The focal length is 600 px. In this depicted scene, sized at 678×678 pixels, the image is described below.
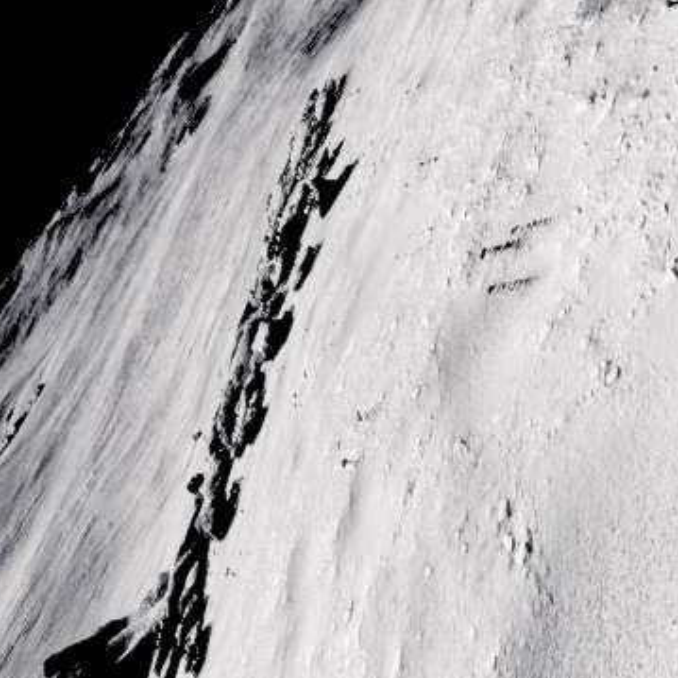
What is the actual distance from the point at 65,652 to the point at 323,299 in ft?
42.6

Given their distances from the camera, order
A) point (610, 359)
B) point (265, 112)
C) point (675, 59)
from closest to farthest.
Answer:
point (610, 359)
point (675, 59)
point (265, 112)

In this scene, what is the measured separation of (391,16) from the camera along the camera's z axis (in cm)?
1366

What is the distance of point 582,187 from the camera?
2.75 m

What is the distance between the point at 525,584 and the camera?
6.80 ft

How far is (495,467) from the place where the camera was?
8.20 ft

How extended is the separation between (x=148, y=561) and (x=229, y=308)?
35.6 ft

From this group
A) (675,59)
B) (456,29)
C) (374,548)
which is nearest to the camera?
(675,59)

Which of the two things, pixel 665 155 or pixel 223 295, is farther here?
pixel 223 295

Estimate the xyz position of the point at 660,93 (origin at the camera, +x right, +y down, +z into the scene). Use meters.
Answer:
(1.30, -1.01, 2.48)

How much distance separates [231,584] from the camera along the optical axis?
6871 millimetres

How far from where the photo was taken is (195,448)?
68.0 ft

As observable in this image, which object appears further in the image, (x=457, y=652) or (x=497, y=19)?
(x=497, y=19)

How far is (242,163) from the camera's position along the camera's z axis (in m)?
40.3

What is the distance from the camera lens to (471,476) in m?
2.64

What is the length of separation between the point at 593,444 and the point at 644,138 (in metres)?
1.28

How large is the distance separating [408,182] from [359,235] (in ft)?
4.18

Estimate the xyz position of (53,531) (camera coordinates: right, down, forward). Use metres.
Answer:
(-15.76, 10.48, 33.11)

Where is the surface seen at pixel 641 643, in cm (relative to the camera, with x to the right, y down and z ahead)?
(74, 74, 160)

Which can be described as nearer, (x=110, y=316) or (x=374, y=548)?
(x=374, y=548)

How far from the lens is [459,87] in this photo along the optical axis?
5477 mm

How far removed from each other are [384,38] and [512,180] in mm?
11334

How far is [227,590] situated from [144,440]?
23.0 m
